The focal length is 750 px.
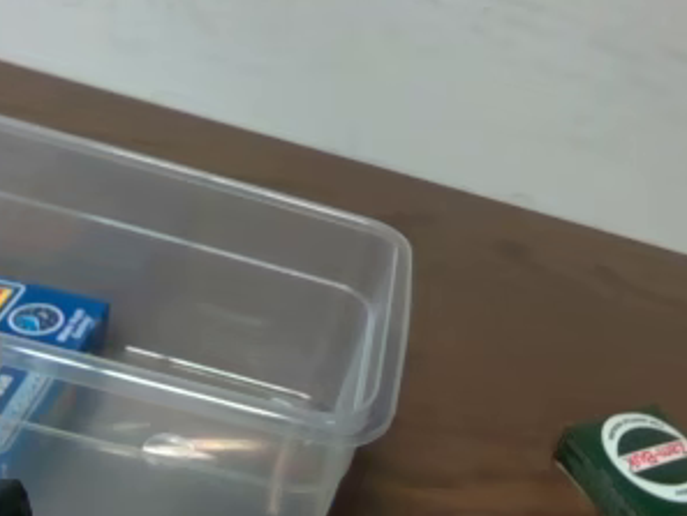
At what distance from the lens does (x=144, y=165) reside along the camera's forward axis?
12.37 inches

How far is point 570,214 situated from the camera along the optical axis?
0.616 m

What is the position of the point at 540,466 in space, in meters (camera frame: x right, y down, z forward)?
(0.097, 0.102, 0.360)

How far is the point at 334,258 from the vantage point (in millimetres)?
322

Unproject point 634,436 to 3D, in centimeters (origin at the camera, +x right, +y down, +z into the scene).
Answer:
(14.2, 8.6, 35.2)

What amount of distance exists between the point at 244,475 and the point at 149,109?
1.424 feet

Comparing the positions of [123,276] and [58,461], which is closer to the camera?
[58,461]

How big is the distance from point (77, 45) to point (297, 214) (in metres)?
0.380

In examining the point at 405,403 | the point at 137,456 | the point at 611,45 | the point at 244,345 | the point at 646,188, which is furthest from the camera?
the point at 646,188

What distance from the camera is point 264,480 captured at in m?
0.234

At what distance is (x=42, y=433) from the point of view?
23.5 centimetres

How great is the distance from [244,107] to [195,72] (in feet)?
0.149

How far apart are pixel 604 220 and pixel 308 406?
365mm

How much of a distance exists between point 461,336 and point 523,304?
71 mm

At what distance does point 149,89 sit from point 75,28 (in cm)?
7.0

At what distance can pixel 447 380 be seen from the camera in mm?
401

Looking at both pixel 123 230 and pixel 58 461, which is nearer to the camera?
pixel 58 461

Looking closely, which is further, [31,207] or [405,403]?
[405,403]

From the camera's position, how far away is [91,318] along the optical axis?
0.325 meters

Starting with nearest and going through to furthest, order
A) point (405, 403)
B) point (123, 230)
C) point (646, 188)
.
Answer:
1. point (123, 230)
2. point (405, 403)
3. point (646, 188)

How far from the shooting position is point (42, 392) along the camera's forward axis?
0.226 m

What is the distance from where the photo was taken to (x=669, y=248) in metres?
0.618

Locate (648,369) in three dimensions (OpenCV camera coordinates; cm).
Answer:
(19.2, 7.0, 45.6)
